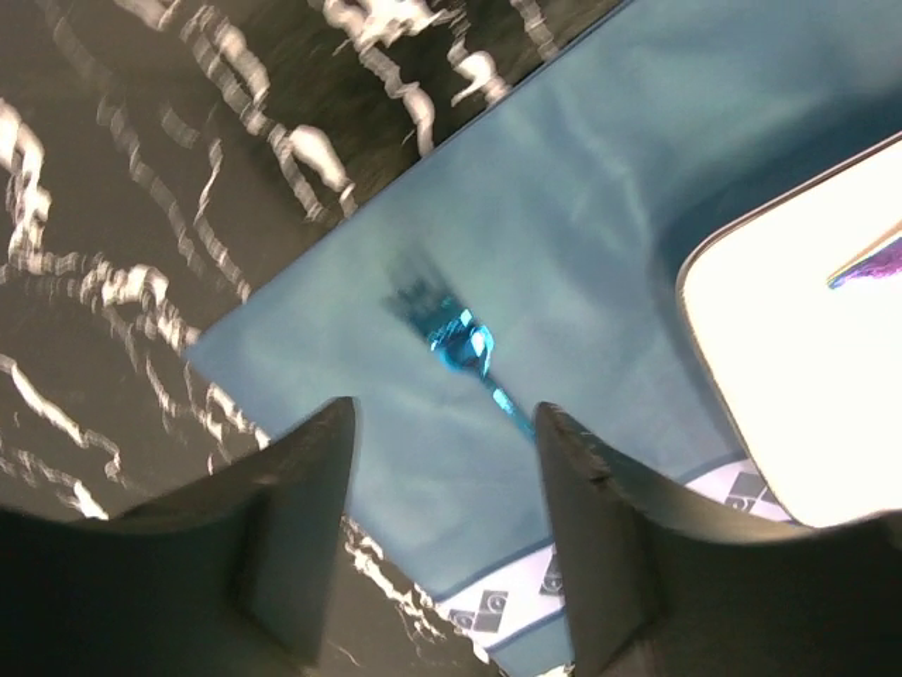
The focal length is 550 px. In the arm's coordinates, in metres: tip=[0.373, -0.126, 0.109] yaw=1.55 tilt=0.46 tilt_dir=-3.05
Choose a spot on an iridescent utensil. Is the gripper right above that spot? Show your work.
Iridescent utensil: at (424, 302)
Spot straight below the gripper: (461, 300)
Gap right in the image ≈ -0.015 m
Gap up in the image ≈ -0.001 m
Image right, in the arm's axes = (cos(yaw), sin(yaw)) = (cos(1.55), sin(1.55)) = (0.021, 1.000)
Image up, in the arm's axes = (-sin(yaw), cos(yaw)) = (-1.000, 0.021)
Move = gap right · image right + gap up · image up = -0.015 · (0.021, 1.000) + (-0.001) · (-1.000, 0.021) = (0.001, -0.015) m
Target = tip + move = (0.373, -0.126) + (0.001, -0.015) = (0.374, -0.141) m
Distance to move = √(0.001² + (-0.015)²) = 0.015 m
Lined up (within 0.02 m)? 0.015 < 0.02, so yes
